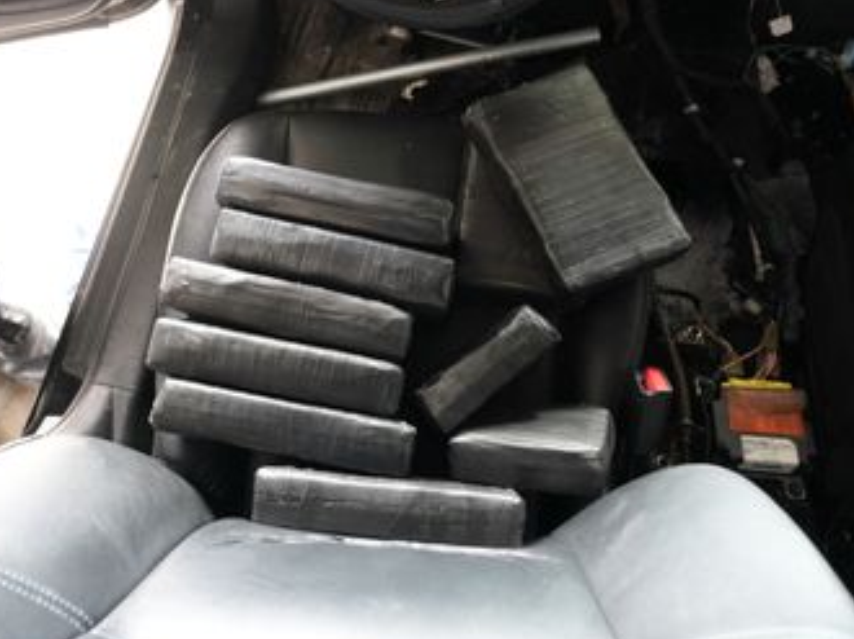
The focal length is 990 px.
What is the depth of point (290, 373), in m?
0.986
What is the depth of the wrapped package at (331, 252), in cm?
104.2
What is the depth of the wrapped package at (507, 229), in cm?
107.6
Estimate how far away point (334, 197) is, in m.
1.067
